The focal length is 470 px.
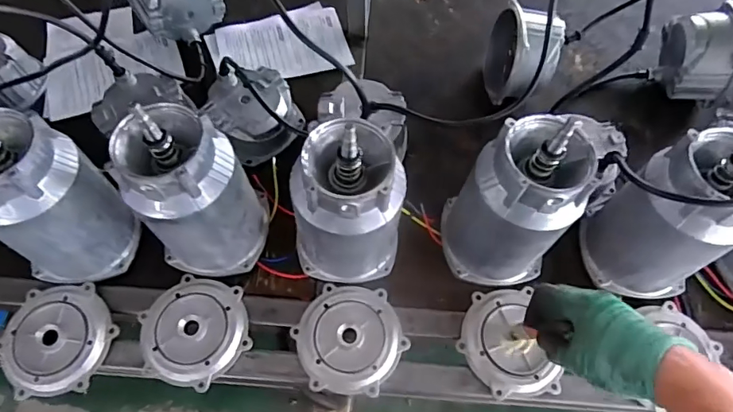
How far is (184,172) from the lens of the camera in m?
0.446

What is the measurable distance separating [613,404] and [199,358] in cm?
48.2

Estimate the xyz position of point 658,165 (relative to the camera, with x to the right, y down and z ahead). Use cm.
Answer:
(31.1, -4.3, 50.6)

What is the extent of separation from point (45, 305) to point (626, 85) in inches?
35.60

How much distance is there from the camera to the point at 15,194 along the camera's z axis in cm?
46.3

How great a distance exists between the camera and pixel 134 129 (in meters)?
0.469

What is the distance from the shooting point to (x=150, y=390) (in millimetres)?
1314

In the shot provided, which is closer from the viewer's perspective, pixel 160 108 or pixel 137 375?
pixel 160 108

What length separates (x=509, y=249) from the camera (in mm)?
556

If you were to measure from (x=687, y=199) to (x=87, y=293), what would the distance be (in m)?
0.684

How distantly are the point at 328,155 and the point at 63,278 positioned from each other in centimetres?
39.4

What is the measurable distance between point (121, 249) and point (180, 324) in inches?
5.31

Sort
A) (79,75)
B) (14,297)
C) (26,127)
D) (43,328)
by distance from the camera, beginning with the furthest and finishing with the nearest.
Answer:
(79,75), (14,297), (43,328), (26,127)

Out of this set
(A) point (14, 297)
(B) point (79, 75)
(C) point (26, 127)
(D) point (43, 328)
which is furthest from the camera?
(B) point (79, 75)

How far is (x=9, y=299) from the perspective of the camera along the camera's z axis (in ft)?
2.138

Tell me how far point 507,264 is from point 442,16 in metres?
0.486

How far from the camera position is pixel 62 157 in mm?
494

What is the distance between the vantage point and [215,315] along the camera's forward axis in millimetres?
582

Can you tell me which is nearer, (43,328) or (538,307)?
(538,307)

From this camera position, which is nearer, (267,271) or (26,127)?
(26,127)

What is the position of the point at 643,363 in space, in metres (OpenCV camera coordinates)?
(0.228, 0.130, 0.390)

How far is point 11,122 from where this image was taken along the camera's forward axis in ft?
1.577

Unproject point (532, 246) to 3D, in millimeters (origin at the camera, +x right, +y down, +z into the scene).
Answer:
(193, 48, 553)
